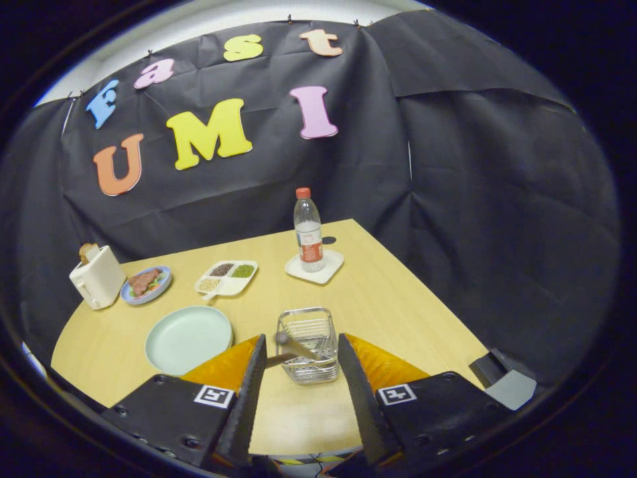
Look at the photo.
Of the two, the white divided tray @ 226,277 and the table @ 394,298, which one is farther back?
the white divided tray
Determine whether the plate @ 188,338 or the blue-rimmed dish @ 146,284 is closer to the camera.
the plate
Could you estimate how far the white square coaster @ 320,275 is from the camera, in metres? No need to be exact.
0.51 m
Tell me how far it is between the white square coaster @ 320,275 and the table @ 394,298. Use metres. No need to be exact.
0.19 m
distance from camera to the surface at 373,328, in metres? No need to be exact.
0.34 m
Could you estimate how far the surface at 227,194 is from the camera, in metres? No need to be exact.
0.83 m
How far off is the surface at 465,348 from whoever took this picture, in metres? No need to be exact.
0.24 m
Depth comparison between the surface at 196,295 and the surface at 383,380: which is farther?
the surface at 196,295
